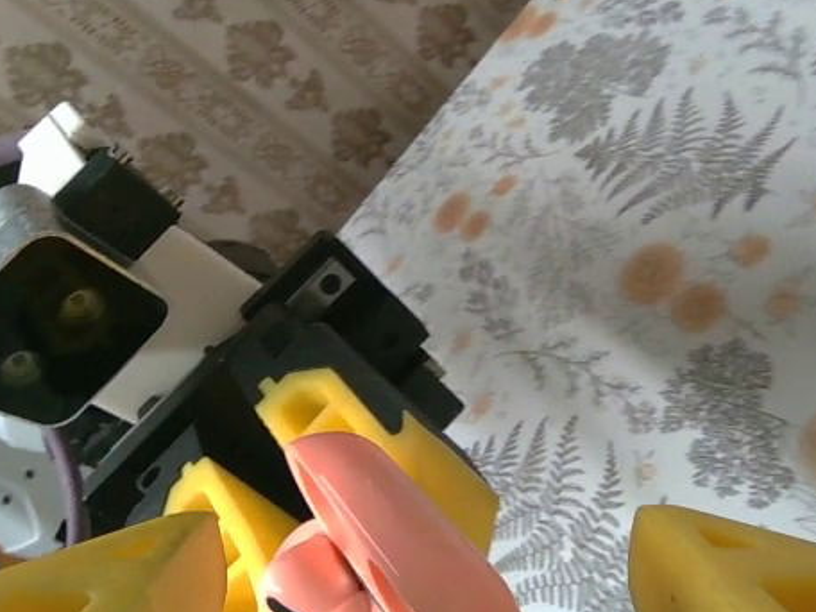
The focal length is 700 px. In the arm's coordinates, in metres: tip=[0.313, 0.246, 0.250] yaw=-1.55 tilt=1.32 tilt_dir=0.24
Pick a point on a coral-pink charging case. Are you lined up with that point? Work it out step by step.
Coral-pink charging case: pixel (446, 605)
Where the gripper would land if lowered straight down: (481, 568)
Error right in the picture: about -0.006 m
Error up in the picture: about -0.005 m
Picture right, in the arm's axes = (cos(yaw), sin(yaw)) = (cos(-1.55), sin(-1.55)) = (0.021, -1.000)
Picture up, in the arm's axes = (-sin(yaw), cos(yaw)) = (1.000, 0.021)
Move = error right * picture right + error up * picture up = -0.006 * (0.021, -1.000) + (-0.005) * (1.000, 0.021) = (-0.005, 0.006) m
Target = tip + move = (0.313, 0.246) + (-0.005, 0.006) = (0.308, 0.252) m
Distance to move = sqrt((-0.005)^2 + 0.006^2) = 0.008 m
Lined up (within 0.02 m)? 0.008 < 0.02, so yes
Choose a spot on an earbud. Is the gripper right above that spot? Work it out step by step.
Earbud: pixel (312, 589)
Where the gripper would land if lowered straight down: (481, 568)
Error right in the picture: about -0.033 m
Error up in the picture: about 0.005 m (measured in the arm's xy plane; from this camera angle, the point appears below the landing spot)
Picture right, in the arm's axes = (cos(yaw), sin(yaw)) = (cos(-1.55), sin(-1.55)) = (0.021, -1.000)
Picture up, in the arm's axes = (-sin(yaw), cos(yaw)) = (1.000, 0.021)
Move = error right * picture right + error up * picture up = -0.033 * (0.021, -1.000) + 0.005 * (1.000, 0.021) = (0.004, 0.033) m
Target = tip + move = (0.313, 0.246) + (0.004, 0.033) = (0.317, 0.279) m
Distance to move = sqrt(0.004^2 + 0.033^2) = 0.033 m
Lined up (within 0.02 m)? 0.033 >= 0.02, so no
